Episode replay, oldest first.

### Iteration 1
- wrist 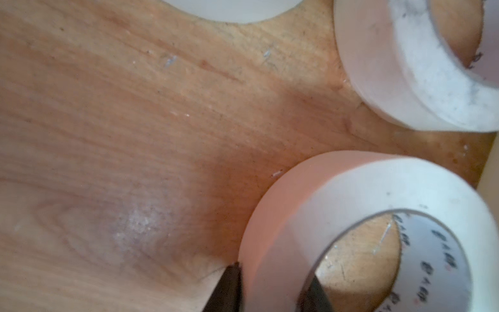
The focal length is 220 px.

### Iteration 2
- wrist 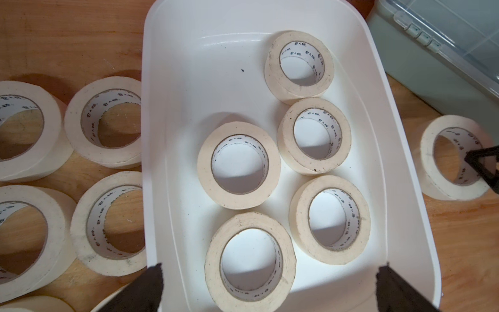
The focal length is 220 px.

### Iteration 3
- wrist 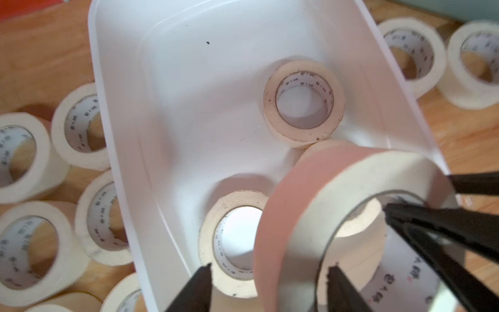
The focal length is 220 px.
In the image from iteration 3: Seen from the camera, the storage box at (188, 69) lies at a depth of 14 inches.
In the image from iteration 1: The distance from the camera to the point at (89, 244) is 4 inches.
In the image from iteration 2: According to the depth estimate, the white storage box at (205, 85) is 14 inches from the camera.
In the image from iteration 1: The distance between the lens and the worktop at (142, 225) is 4 inches.
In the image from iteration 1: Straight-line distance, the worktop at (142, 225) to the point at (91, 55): 3 inches.
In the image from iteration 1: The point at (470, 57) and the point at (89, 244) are 9 inches apart.
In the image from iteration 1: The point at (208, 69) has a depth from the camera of 4 inches.
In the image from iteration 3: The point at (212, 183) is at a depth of 12 inches.
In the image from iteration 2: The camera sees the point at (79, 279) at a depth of 11 inches.
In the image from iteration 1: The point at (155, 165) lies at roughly 4 inches from the camera.
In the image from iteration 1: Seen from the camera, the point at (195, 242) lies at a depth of 4 inches.
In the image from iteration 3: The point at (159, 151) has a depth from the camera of 13 inches.
